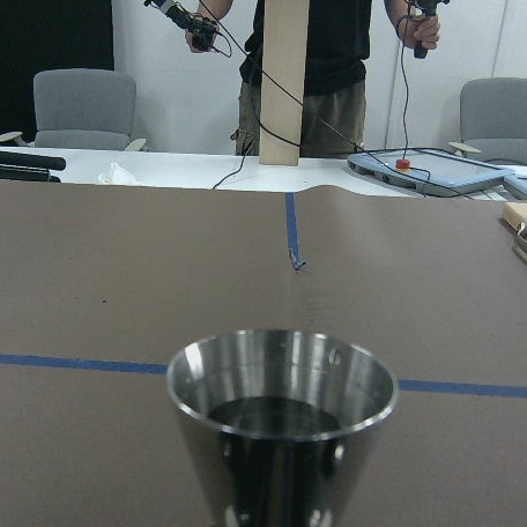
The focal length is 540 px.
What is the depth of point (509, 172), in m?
1.090
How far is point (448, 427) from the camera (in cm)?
28.5
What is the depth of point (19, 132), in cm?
221.3
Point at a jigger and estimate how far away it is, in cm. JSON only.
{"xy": [281, 408], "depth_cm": 22.3}
